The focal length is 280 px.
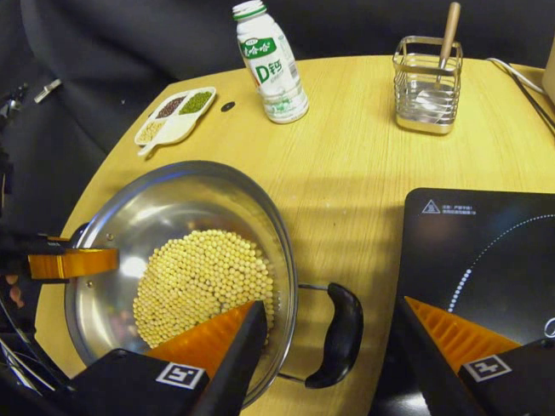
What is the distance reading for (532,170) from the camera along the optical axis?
205 mm

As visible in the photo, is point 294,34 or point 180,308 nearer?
point 180,308

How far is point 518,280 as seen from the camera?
127mm

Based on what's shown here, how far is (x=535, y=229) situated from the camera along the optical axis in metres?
0.14

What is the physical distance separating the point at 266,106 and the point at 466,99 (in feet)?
0.97

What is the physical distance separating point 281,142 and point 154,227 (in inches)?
8.07

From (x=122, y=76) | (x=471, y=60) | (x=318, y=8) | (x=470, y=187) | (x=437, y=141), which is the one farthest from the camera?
(x=122, y=76)

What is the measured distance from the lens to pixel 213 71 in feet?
2.10

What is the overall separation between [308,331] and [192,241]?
0.15 m

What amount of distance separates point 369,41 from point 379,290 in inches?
23.46

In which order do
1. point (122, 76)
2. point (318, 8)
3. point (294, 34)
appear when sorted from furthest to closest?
point (122, 76)
point (294, 34)
point (318, 8)

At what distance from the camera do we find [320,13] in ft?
1.50

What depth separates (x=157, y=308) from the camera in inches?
9.85

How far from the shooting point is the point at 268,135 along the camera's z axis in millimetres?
380

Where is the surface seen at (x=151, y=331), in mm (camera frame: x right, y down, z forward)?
(-135, 144, 236)

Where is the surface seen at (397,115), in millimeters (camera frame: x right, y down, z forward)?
(144, -128, 292)

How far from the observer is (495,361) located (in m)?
0.06

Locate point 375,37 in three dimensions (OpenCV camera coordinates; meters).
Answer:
(0.206, -0.437, 0.477)

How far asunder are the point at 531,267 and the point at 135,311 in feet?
1.20

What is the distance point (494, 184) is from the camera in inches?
8.65

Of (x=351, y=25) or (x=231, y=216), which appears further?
(x=351, y=25)

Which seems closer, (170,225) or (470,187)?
(470,187)

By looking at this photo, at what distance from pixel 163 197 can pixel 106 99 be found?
0.66 metres
